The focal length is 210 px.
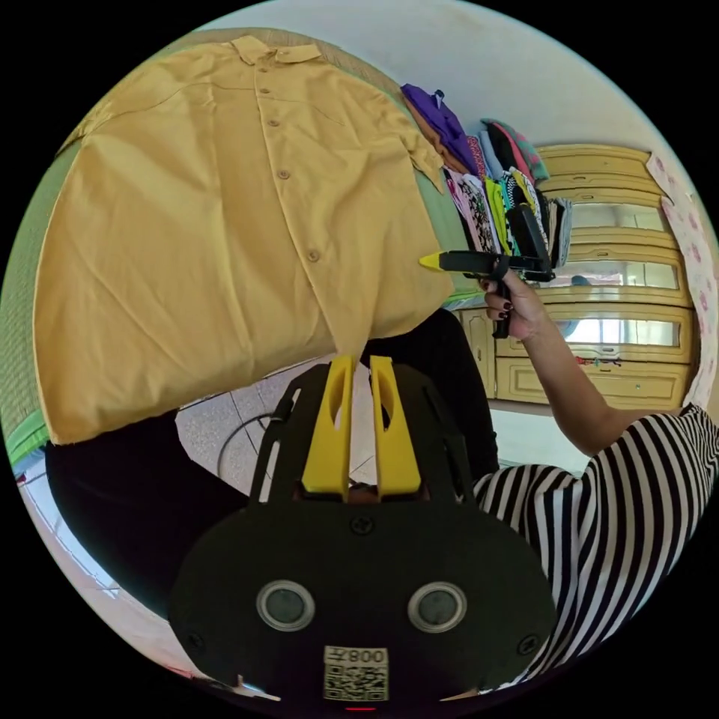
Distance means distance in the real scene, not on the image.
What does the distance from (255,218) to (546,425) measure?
1961mm

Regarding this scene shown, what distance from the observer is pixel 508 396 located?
148.1 cm

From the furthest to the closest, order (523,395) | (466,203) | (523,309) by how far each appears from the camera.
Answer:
(523,395) → (466,203) → (523,309)

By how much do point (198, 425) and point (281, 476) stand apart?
0.708 metres

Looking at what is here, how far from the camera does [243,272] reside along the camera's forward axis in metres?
0.164

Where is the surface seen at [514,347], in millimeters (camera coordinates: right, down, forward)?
(1119, -137, 1315)

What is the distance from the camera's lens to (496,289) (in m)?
0.248

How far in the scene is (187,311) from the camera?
0.138 metres

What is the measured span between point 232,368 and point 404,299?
0.277 metres

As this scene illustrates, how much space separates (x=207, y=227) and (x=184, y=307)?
3.05 inches

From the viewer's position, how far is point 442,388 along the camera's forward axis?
38.6 centimetres

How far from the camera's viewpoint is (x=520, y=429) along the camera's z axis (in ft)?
4.591

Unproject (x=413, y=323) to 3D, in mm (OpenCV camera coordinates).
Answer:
(96, -80, 381)

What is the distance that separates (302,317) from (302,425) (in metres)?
0.155

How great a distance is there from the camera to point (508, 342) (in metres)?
1.331

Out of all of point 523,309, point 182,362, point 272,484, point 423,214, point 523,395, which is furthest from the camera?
point 523,395

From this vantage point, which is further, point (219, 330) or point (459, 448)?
point (219, 330)

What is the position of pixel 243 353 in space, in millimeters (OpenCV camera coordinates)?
(-109, -12, 178)

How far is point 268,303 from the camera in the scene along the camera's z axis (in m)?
0.184

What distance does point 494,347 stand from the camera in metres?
1.420

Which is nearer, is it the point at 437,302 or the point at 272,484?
the point at 272,484

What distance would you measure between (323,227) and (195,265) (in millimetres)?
151
